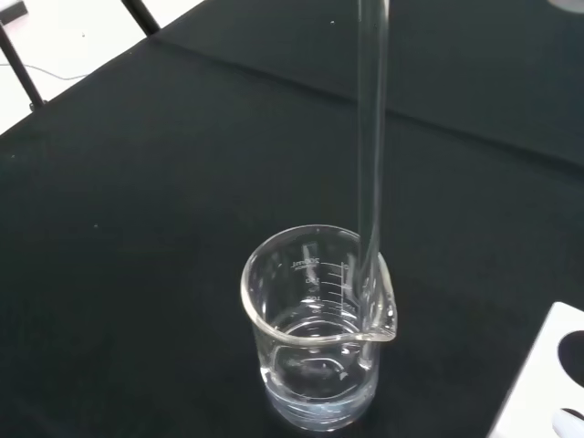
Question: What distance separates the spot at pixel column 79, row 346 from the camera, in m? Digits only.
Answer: 0.345

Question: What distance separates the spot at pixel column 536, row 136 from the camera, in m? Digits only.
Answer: 0.453

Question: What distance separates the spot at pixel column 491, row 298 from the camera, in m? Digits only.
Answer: 0.351

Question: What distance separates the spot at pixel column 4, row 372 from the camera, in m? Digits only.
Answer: 0.336

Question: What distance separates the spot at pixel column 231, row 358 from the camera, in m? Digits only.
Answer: 0.332

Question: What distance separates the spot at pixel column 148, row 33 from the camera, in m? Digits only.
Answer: 0.622

